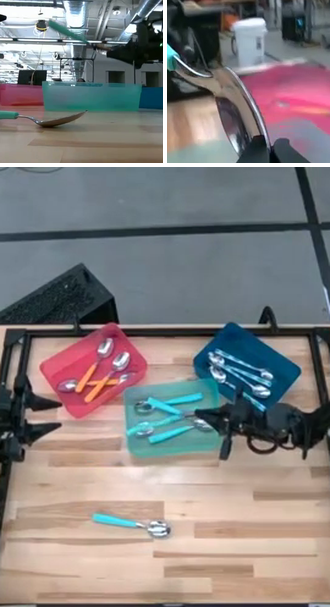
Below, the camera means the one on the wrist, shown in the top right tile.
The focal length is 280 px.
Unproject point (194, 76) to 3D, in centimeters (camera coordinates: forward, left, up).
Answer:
(15.0, 2.9, 0.3)

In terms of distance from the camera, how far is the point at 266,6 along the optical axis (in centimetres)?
531.3

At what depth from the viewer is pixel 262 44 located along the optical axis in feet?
11.916

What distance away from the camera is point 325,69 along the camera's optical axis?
51.4 cm

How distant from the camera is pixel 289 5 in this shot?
17.380 ft

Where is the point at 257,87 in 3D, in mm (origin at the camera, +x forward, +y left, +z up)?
(518, -17, -12)

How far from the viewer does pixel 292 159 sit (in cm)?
8.2

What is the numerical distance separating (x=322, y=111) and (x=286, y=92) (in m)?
0.098

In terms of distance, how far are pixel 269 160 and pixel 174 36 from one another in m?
0.507

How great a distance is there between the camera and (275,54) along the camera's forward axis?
4.463 meters

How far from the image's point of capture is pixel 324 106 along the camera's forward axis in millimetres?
509

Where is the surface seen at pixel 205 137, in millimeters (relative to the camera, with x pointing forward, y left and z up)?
(434, 68, -90)

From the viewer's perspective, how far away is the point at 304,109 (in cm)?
49.4

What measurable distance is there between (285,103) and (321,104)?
0.066 meters

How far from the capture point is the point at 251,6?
5256 mm
